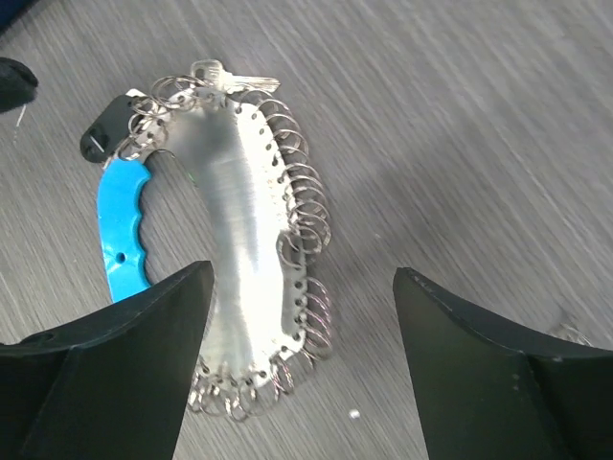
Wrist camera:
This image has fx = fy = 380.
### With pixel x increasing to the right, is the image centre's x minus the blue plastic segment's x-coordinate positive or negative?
positive

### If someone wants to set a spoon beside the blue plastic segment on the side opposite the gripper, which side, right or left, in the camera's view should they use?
left

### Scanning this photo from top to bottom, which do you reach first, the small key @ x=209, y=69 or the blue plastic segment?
the small key

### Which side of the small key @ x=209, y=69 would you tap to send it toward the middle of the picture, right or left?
left

